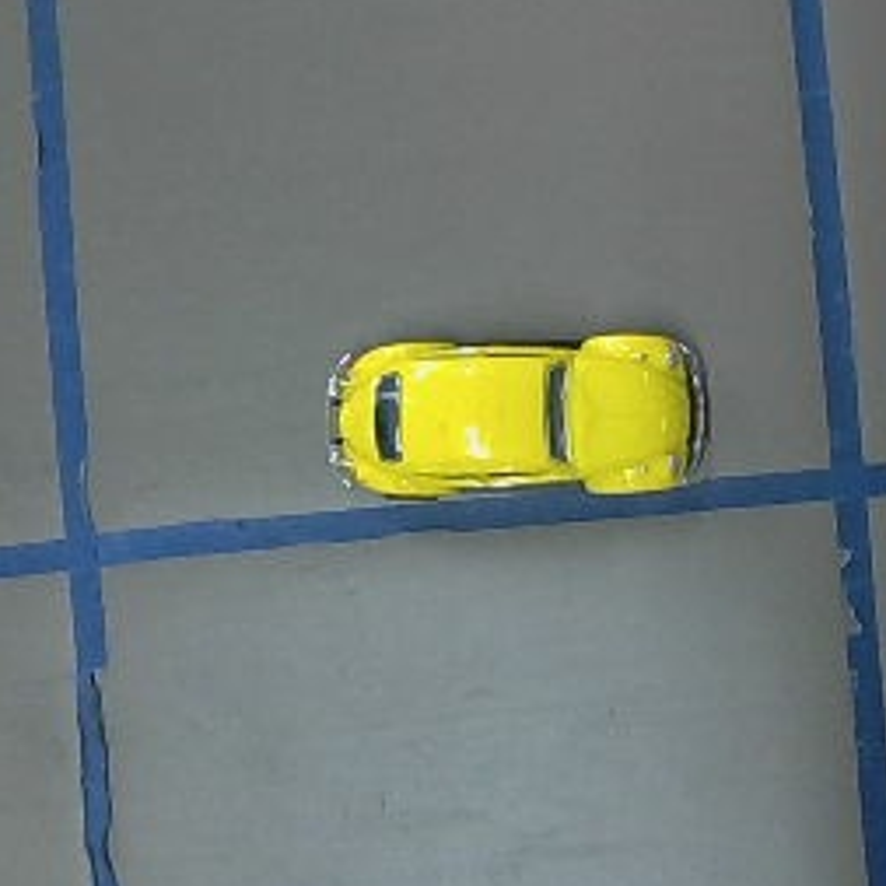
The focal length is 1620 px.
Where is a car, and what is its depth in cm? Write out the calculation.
Position in the image: (432, 421)
Edge pixels: (329, 422), (704, 410)
Span in pixels = √((704 − 329)² + (422 − 410)²) = 375 px
Actual span ≈ 11.2 cm
Distance from the camera = focal length × actual span / span in pixels = 1620 × 11.2 / 375 = 48.4 cm
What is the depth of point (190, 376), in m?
0.51
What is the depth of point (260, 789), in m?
0.51
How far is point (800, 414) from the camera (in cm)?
50.3
